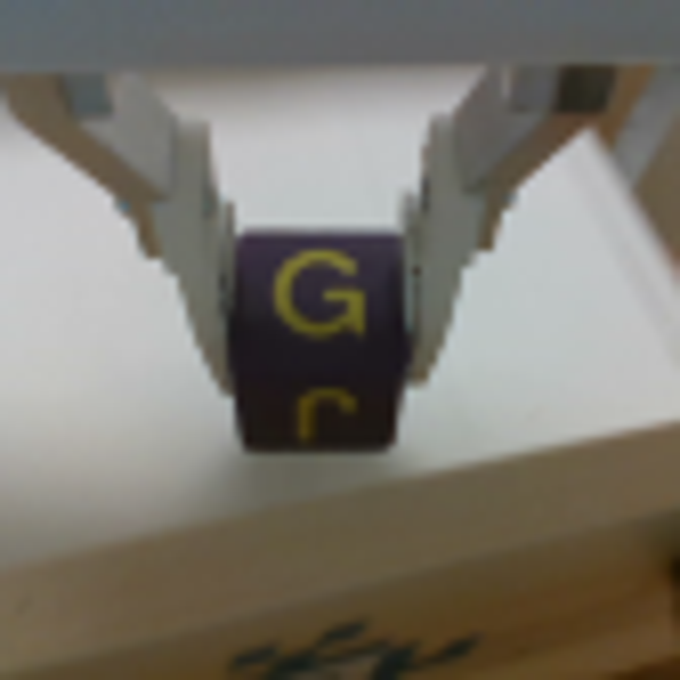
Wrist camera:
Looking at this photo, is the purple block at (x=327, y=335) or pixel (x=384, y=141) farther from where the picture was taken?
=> pixel (x=384, y=141)
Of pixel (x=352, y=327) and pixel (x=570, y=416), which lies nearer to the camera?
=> It's pixel (x=352, y=327).
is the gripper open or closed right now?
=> closed around an object
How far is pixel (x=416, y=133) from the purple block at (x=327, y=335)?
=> That's roughly 13.3 cm.
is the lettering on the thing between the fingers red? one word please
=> yellow
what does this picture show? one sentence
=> a gripper is holding a dark purple block with yellow letters on it above a white surface, with a light wooden edge in front.
